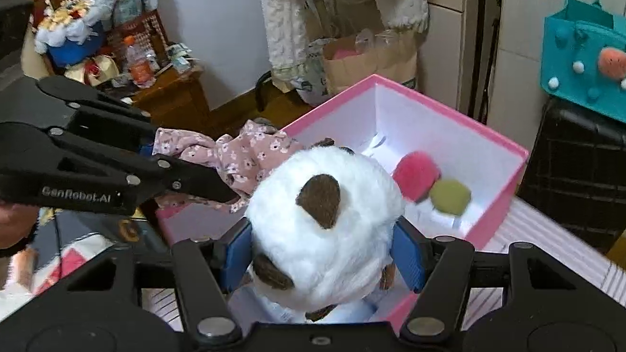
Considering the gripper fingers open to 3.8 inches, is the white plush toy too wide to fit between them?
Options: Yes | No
No
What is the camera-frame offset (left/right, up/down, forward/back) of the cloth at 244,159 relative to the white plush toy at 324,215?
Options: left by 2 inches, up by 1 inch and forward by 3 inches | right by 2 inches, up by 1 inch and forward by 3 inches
left by 2 inches, up by 1 inch and forward by 3 inches
